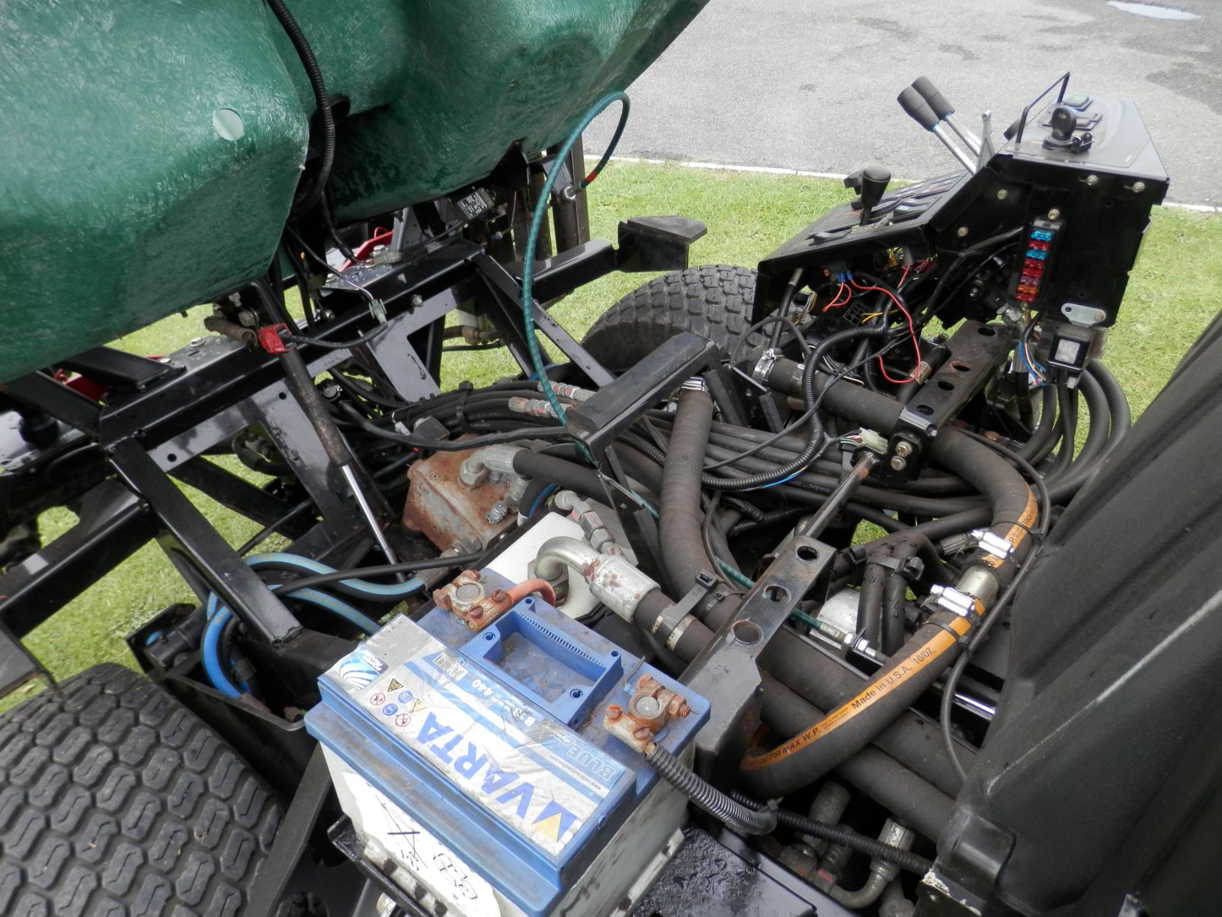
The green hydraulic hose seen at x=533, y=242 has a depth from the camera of 1.154 metres.
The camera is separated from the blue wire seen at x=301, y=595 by 1.159 metres.
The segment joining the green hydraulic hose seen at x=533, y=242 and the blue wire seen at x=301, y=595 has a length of 0.426 metres.
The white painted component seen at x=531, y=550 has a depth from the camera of 1.102 metres.
